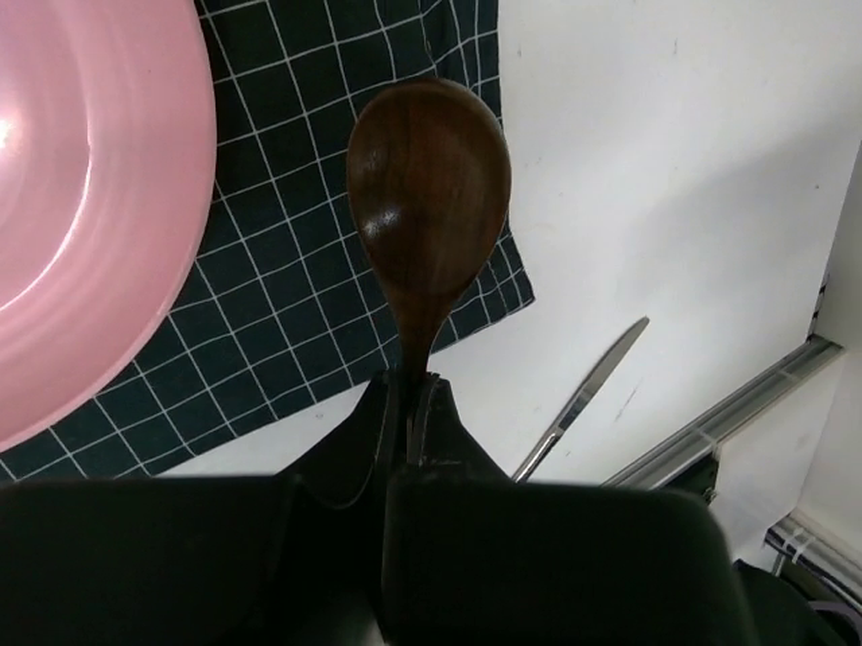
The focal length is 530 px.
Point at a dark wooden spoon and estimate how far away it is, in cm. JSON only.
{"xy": [428, 171], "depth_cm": 10.7}
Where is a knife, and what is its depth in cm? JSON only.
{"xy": [617, 350], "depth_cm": 33.9}
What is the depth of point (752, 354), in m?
0.444
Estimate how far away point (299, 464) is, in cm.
8.5
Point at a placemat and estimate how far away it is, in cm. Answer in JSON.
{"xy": [279, 322], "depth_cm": 20.7}
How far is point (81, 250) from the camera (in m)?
0.157
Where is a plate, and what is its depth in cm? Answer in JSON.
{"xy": [109, 111], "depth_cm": 14.6}
